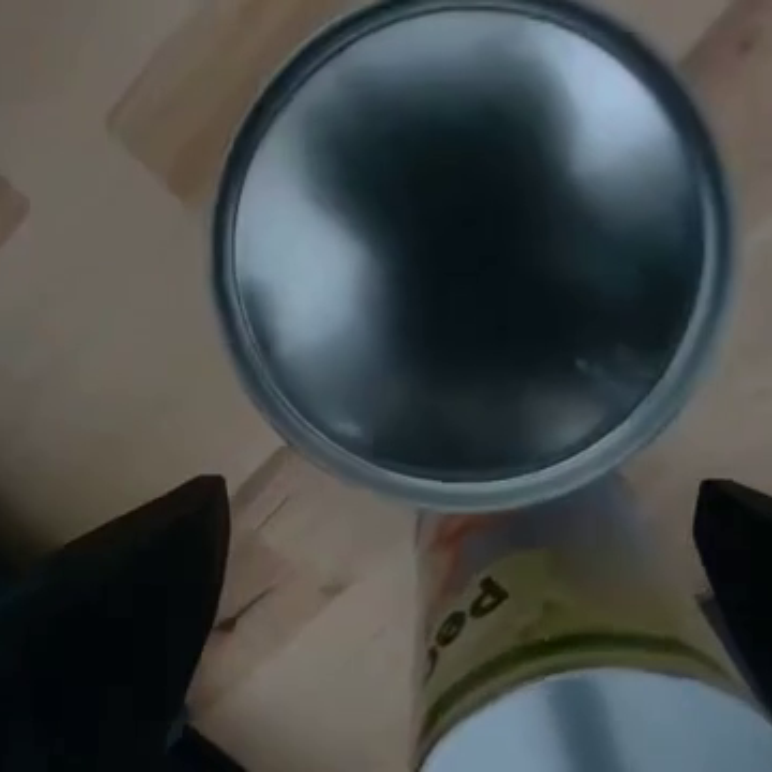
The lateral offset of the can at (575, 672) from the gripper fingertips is 17 millimeters right.
